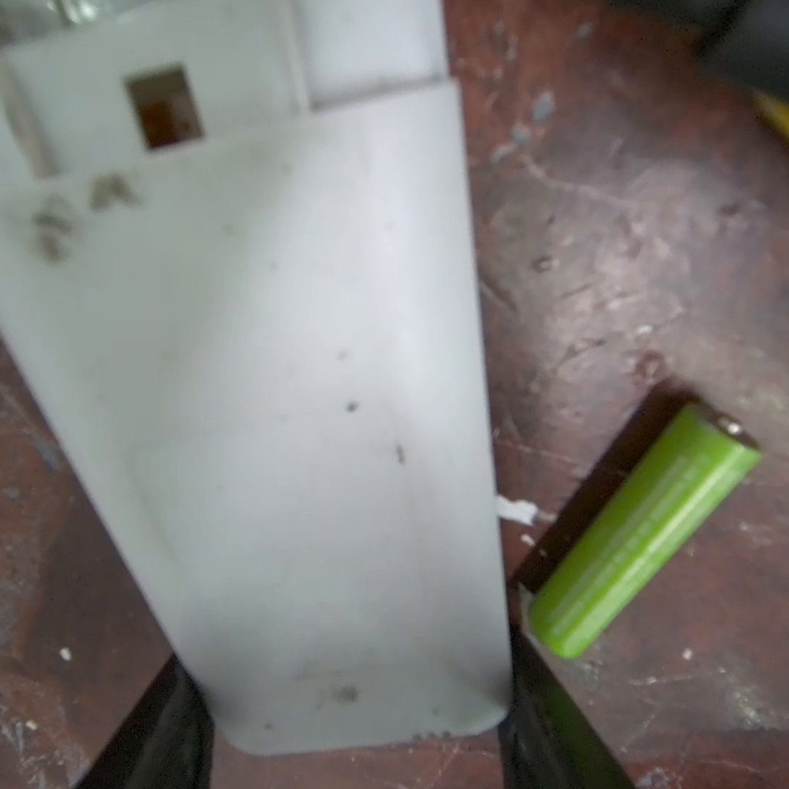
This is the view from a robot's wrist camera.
Q1. If the end effector wanted to touch the green battery at x=704, y=454, how should it shift along each of its own axes in metres? Answer in a sentence.
A1. I can touch the green battery at x=704, y=454 with my fingertips by moving 0.045 metres right, 0.052 metres up and 0.009 metres back.

